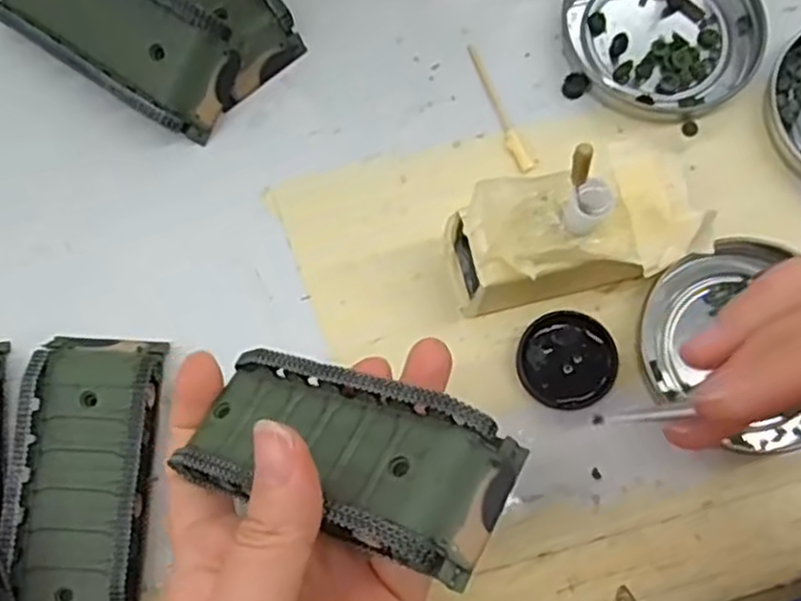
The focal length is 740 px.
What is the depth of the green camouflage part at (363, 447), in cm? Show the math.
Endpoints: (216, 397), (501, 515)
Physical size: about 8.6 cm
Apparent size = sqrt((501 - 216)^2 + (515 - 397)^2) = 308 px
Depth = focal length * physical size / apparent size = 740 * 8.6 / 308 = 20.7 cm
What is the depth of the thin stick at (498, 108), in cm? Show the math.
Endpoints: (467, 48), (531, 172)
Physical size: about 5.5 cm
Apparent size = sqrt((531 - 467)^2 + (172 - 48)^2) = 140 px
Depth = focal length * physical size / apparent size = 740 * 5.5 / 140 = 29.1 cm
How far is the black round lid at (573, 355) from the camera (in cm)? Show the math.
Endpoints: (515, 362), (619, 362)
Physical size: about 3.8 cm
Apparent size = 619 - 515 = 104 px
Depth = focal length * physical size / apparent size = 740 * 3.8 / 104 = 27.0 cm
